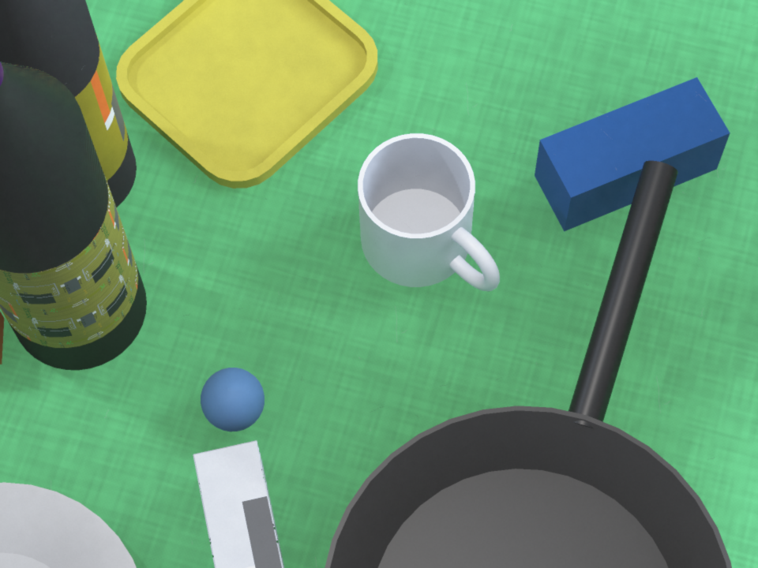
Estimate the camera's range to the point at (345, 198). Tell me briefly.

The point at (345, 198) lies at roughly 113.3 centimetres from the camera.

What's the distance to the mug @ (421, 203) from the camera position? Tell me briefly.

The camera is separated from the mug @ (421, 203) by 112.6 centimetres.

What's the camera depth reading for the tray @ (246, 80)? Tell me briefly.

Along the camera's viewing axis, the tray @ (246, 80) is 116.6 centimetres out.

